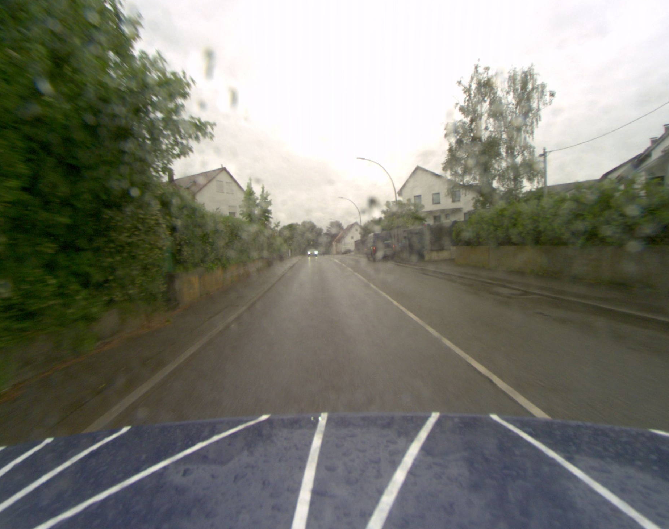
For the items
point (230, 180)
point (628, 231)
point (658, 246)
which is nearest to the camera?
point (658, 246)

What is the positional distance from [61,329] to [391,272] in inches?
634

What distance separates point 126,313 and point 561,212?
12484 mm

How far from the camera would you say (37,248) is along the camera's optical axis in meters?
4.21

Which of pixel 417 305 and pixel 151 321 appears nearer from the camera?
pixel 151 321

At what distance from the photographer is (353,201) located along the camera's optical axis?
2199 inches

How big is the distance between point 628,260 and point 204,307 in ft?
36.0

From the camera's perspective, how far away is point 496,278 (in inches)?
503

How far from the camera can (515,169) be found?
21818 mm

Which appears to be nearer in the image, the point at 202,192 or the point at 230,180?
the point at 202,192

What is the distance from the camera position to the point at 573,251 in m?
10.2

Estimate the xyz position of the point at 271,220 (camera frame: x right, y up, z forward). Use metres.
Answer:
(-5.56, 3.88, 28.39)

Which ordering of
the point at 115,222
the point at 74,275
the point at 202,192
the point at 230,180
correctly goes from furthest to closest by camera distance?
the point at 230,180
the point at 202,192
the point at 115,222
the point at 74,275

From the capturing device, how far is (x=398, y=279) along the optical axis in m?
15.1

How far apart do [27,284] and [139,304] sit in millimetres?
2091

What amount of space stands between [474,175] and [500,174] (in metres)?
4.11

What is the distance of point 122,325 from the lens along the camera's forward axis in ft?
18.0

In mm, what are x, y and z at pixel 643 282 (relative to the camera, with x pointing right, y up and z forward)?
(7269, -403, 8029)

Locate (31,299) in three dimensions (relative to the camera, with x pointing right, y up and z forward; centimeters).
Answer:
(-389, -45, 414)

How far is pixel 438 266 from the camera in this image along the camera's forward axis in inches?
831

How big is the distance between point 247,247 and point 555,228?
41.5 feet

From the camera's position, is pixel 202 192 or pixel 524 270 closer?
pixel 524 270

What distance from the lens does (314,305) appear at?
923 cm
